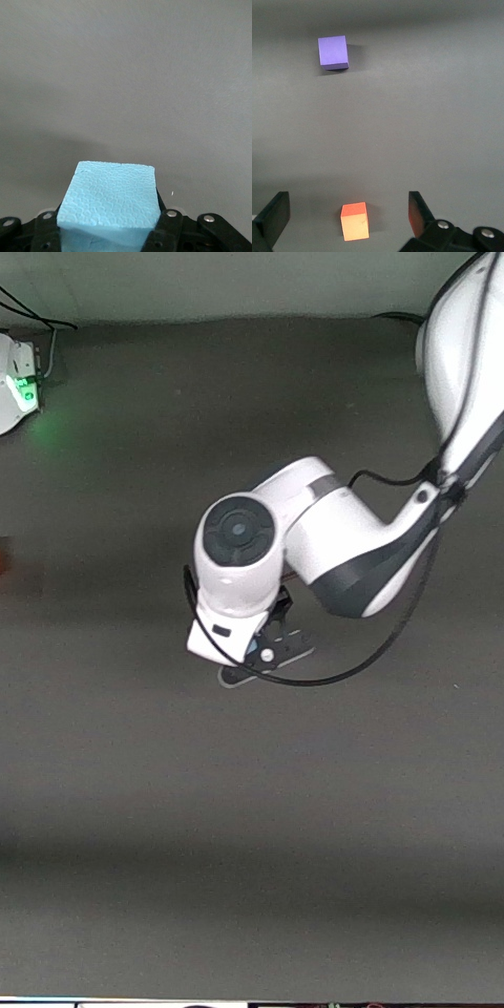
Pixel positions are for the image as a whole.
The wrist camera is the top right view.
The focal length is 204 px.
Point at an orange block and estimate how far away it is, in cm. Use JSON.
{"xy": [355, 221], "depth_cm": 48.7}
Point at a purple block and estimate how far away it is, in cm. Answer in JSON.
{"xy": [333, 52], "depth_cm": 44.6}
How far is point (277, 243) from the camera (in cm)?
55.5
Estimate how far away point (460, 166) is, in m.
0.528
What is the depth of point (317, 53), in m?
0.507
